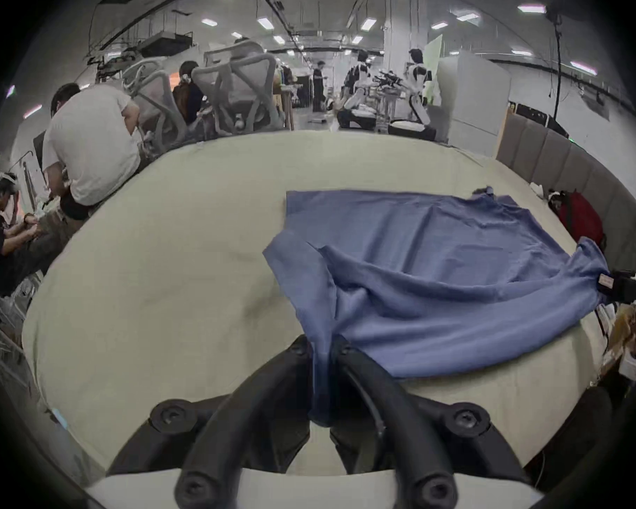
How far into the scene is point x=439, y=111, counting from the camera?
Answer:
2.399 meters
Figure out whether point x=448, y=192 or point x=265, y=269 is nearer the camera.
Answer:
point x=265, y=269
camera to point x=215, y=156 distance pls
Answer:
0.611 meters
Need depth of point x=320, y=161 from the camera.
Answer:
0.511 meters
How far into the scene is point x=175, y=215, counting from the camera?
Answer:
0.337 meters
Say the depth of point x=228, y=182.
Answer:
0.427 meters
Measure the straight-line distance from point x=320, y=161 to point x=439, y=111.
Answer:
3.536 meters
